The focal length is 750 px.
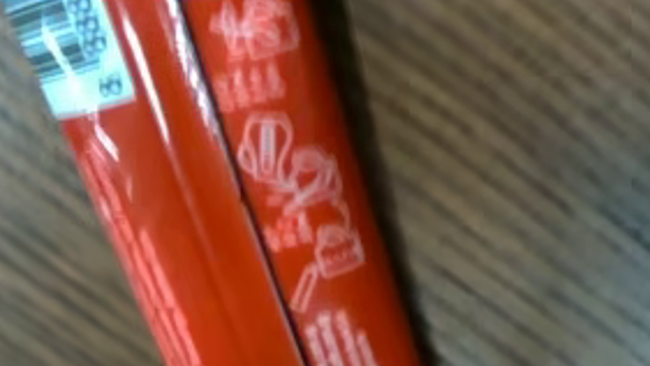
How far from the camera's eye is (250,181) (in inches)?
2.93

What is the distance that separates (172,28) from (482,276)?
0.044 meters

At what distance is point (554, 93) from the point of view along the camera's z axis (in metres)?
0.078

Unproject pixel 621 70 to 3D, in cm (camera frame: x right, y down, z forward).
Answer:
(3.0, -1.1, 7.6)

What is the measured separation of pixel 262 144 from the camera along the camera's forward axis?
0.241 ft

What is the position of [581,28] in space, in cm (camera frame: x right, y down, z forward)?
(2.6, -1.5, 7.5)

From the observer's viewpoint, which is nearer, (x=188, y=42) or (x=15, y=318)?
(x=188, y=42)

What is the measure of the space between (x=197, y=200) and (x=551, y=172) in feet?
0.123

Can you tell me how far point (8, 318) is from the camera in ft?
0.315

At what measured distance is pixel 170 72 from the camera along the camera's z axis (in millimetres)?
71

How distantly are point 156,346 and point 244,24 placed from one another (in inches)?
1.79

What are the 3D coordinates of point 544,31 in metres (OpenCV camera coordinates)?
(0.022, -0.015, 0.076)

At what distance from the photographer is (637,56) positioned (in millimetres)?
75

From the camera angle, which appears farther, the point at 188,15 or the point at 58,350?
the point at 58,350

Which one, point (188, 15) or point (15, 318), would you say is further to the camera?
point (15, 318)

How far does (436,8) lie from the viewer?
0.076 meters

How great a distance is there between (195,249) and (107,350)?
0.091ft

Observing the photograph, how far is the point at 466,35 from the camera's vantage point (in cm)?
7.7

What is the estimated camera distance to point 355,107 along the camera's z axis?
0.081m

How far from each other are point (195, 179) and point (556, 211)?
3.9 cm
